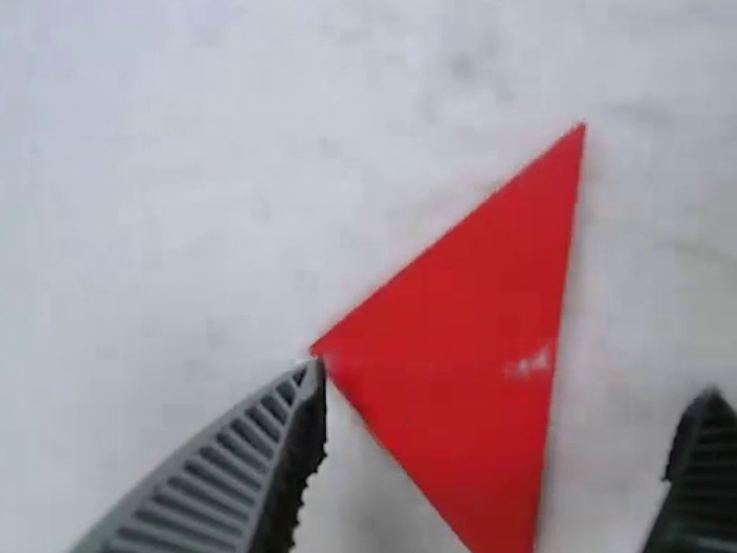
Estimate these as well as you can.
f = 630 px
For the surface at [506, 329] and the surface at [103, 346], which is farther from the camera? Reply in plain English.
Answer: Between the surface at [506, 329] and the surface at [103, 346], the one lying at greater depth is the surface at [103, 346].
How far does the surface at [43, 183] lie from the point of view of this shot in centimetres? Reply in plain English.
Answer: The surface at [43, 183] is at a depth of 14.8cm.
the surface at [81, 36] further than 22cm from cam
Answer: No.
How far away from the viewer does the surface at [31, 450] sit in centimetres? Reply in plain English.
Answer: Seen from the camera, the surface at [31, 450] lies at a depth of 16.0cm.
